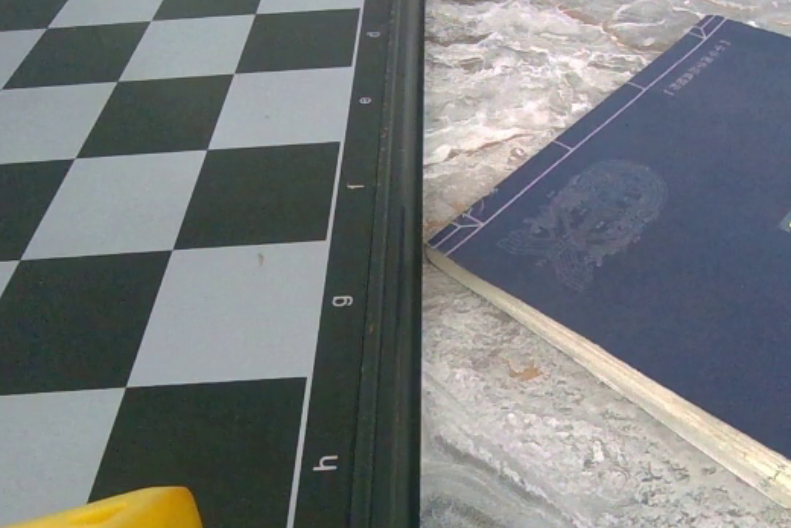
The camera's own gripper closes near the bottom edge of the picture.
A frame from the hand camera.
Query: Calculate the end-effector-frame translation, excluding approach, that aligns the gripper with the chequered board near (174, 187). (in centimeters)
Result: left 8.7 centimetres / up 2.5 centimetres
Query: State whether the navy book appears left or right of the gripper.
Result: right
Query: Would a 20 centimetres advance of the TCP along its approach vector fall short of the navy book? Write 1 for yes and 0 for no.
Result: 0
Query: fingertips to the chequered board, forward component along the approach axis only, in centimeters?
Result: around 9.2 centimetres
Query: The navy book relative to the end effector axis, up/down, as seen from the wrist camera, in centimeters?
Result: up 0.3 centimetres
